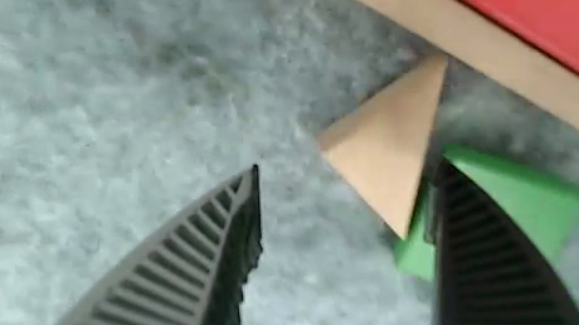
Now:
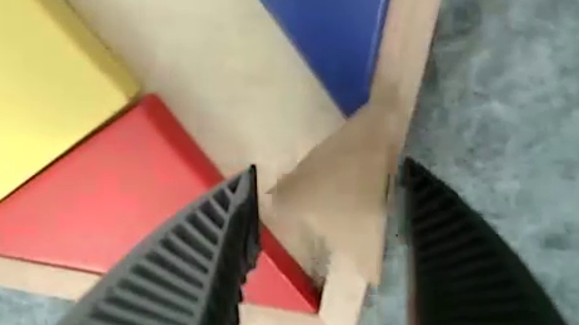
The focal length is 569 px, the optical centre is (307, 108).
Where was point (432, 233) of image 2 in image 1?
on the gripper
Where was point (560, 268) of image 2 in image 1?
out of view
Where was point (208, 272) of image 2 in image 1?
on the gripper
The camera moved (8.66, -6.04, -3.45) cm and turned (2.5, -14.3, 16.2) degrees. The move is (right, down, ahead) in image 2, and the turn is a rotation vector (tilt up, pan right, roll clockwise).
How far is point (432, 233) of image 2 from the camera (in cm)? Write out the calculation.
In image 1: it moves with the camera, so can't triangulate
Depth by eye ≈ 10.2 cm
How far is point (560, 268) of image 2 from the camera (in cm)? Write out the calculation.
In image 1: out of view, so can't triangulate
Depth by eye ≈ 13.4 cm
